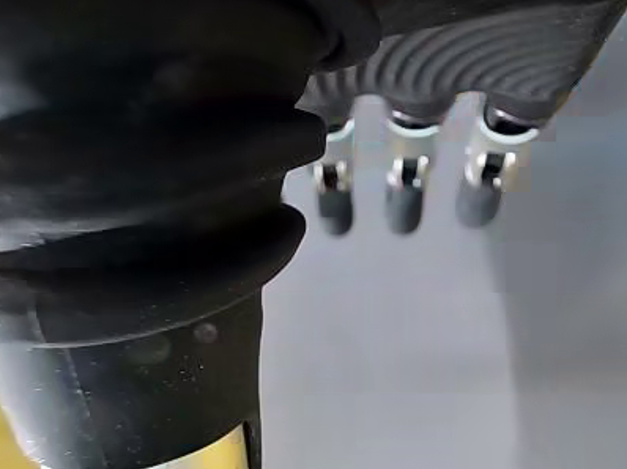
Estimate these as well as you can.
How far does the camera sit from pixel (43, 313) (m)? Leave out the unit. 0.063
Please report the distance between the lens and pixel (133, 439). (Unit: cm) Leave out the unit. 8.4
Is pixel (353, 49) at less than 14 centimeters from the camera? yes
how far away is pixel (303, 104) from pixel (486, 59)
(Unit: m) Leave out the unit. 0.043
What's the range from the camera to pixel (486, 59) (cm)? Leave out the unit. 8.8
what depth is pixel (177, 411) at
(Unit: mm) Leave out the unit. 85
